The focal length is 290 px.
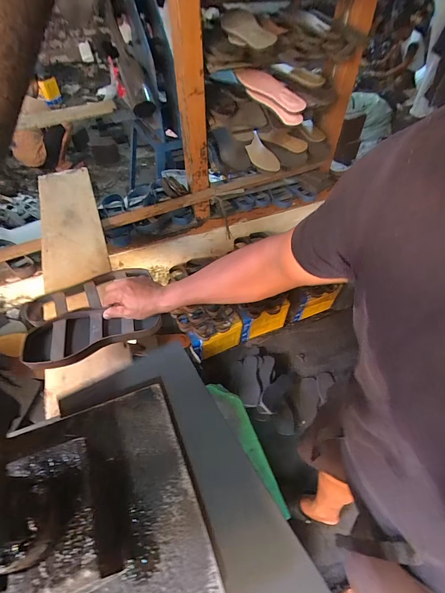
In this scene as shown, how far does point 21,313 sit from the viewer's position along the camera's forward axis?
104.3cm

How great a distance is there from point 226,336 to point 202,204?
0.598 meters

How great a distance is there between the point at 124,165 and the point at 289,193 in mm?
1608

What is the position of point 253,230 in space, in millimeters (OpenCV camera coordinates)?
(137, -291, 1289)

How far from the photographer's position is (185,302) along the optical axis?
0.527 meters

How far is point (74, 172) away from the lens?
1.049 m

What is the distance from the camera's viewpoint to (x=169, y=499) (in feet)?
1.317

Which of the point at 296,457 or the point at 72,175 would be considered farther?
the point at 296,457

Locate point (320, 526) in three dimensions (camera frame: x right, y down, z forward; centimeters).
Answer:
(34.1, 79.8, 101.7)

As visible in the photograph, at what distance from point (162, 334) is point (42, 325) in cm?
65.3

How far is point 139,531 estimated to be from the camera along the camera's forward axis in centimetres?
37.5

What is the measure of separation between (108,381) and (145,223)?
626mm

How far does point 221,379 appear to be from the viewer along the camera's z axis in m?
1.317

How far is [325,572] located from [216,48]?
5.200ft

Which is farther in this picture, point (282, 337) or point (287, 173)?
point (282, 337)

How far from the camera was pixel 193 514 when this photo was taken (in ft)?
1.288

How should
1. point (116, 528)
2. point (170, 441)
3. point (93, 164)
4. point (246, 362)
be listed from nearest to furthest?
point (116, 528) → point (170, 441) → point (246, 362) → point (93, 164)

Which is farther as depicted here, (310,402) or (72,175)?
(310,402)

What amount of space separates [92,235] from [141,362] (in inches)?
19.86

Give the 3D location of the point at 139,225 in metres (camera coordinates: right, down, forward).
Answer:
(-0.288, -0.249, 1.022)

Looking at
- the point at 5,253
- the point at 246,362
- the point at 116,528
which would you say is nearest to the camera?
the point at 116,528

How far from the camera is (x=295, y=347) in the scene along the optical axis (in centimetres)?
150.1

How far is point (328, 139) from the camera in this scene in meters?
1.110
